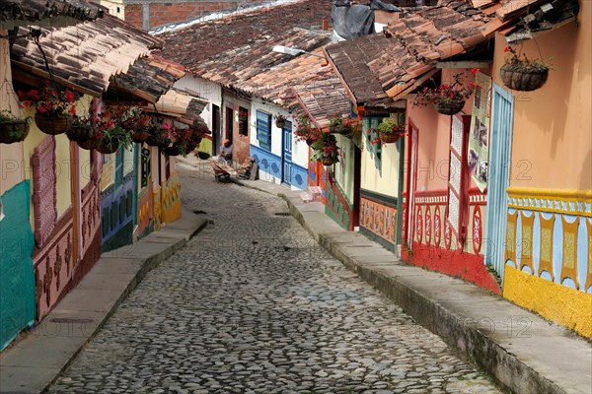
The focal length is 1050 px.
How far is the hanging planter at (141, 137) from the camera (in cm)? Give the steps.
Endpoints: (131, 136), (148, 136)
Actual size ≈ 24.9 cm
Size in the image = 148 - 131 = 17 px
Depth = focal length * actual size / size in the image = 1050 * 24.9 / 17 = 1537.9 cm
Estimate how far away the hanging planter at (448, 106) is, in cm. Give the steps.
Endpoints: (434, 107), (464, 106)
Actual size ≈ 32.7 cm
Size in the image = sqrt((464 - 434)^2 + (107 - 106)^2) = 30 px
Depth = focal length * actual size / size in the image = 1050 * 32.7 / 30 = 1144.5 cm
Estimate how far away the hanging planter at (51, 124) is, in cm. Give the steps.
Endpoints: (34, 119), (72, 119)
Actual size ≈ 34.0 cm
Size in the image = 72 - 34 = 38 px
Depth = focal length * actual size / size in the image = 1050 * 34.0 / 38 = 939.5 cm
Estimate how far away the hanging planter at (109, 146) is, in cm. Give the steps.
Endpoints: (96, 148), (119, 147)
Actual size ≈ 25.6 cm
Size in the image = sqrt((119 - 96)^2 + (148 - 147)^2) = 23 px
Depth = focal length * actual size / size in the image = 1050 * 25.6 / 23 = 1168.7 cm
